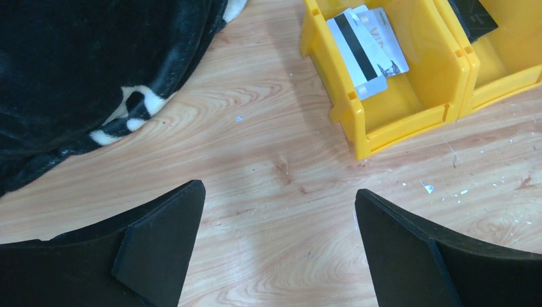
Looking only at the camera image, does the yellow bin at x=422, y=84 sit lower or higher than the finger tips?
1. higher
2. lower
1
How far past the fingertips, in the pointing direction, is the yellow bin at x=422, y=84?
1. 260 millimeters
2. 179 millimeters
2
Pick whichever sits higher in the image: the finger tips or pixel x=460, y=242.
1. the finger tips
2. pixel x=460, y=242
1
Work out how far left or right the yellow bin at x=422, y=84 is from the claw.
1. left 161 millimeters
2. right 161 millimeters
2
